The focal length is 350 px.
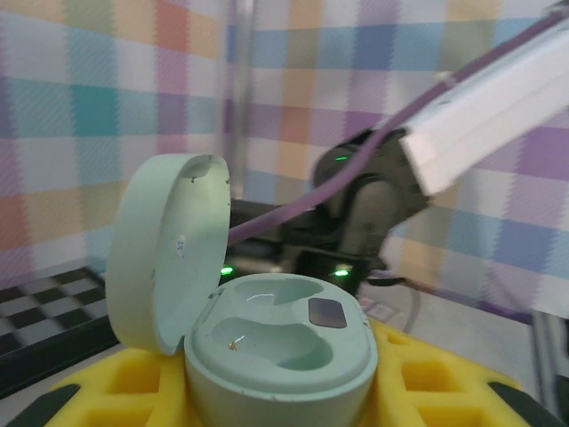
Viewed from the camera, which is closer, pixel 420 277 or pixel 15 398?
pixel 15 398

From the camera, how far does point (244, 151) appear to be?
96.2 cm

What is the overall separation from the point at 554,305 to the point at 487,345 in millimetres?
219

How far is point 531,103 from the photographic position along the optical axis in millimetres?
236

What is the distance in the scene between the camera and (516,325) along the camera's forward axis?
2.001 ft

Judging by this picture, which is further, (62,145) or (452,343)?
(62,145)

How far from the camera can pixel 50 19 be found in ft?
1.764

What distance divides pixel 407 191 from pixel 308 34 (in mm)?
705

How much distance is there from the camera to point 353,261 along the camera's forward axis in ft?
0.824

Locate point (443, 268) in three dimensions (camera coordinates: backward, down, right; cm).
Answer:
(-74.5, 11.5, 35.1)

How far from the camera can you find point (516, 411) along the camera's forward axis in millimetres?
53

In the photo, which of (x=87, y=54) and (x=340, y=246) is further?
(x=87, y=54)

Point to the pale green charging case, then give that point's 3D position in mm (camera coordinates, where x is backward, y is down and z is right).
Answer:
[280,347], at (-68, 26, 0)

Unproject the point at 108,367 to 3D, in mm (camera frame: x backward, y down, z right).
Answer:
(-65, 29, -32)

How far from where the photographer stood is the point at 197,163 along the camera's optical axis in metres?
0.074

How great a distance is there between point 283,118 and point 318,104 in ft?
0.342

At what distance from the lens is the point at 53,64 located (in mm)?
554

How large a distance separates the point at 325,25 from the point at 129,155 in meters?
0.518
